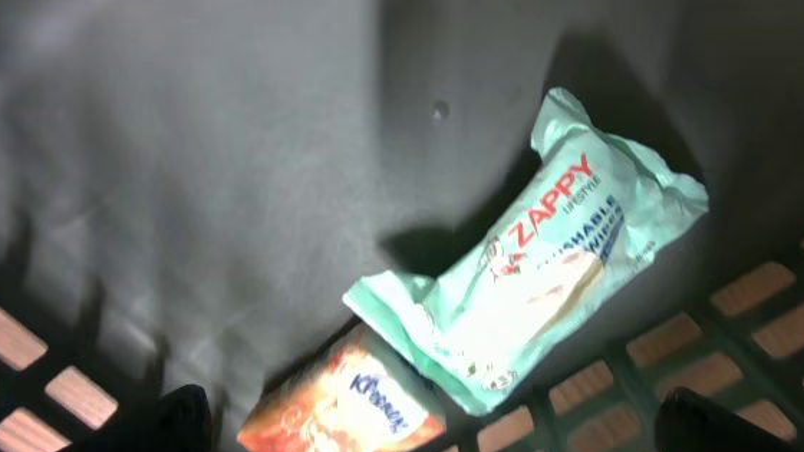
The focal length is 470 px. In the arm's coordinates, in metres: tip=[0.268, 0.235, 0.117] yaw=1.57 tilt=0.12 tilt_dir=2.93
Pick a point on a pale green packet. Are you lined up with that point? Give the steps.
Pale green packet: at (473, 323)
Where the gripper would land: (425, 275)
Error right in the picture: about 0.016 m
Error up in the picture: about -0.013 m
Picture right, in the arm's axes = (cos(yaw), sin(yaw)) = (cos(1.57), sin(1.57)) = (0.001, 1.000)
Picture up, in the arm's axes = (-sin(yaw), cos(yaw)) = (-1.000, 0.001)
Move = error right * picture right + error up * picture up = 0.016 * (0.001, 1.000) + (-0.013) * (-1.000, 0.001) = (0.013, 0.016) m
Target = tip + move = (0.268, 0.235) + (0.013, 0.016) = (0.281, 0.251) m
Distance to move = sqrt(0.013^2 + 0.016^2) = 0.021 m
Lined up (within 0.02 m)? 0.021 >= 0.02, so no
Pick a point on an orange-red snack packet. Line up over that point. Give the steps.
Orange-red snack packet: at (351, 413)
Where the gripper would land: (425, 275)
Error right in the picture: about -0.029 m
Error up in the picture: about -0.059 m
Picture right, in the arm's axes = (cos(yaw), sin(yaw)) = (cos(1.57), sin(1.57)) = (0.001, 1.000)
Picture up, in the arm's axes = (-sin(yaw), cos(yaw)) = (-1.000, 0.001)
Move = error right * picture right + error up * picture up = -0.029 * (0.001, 1.000) + (-0.059) * (-1.000, 0.001) = (0.059, -0.029) m
Target = tip + move = (0.268, 0.235) + (0.059, -0.029) = (0.327, 0.206) m
Distance to move = sqrt(0.059^2 + (-0.029)^2) = 0.066 m
Lined up before the move (within 0.02 m)? 0.066 >= 0.02, so no
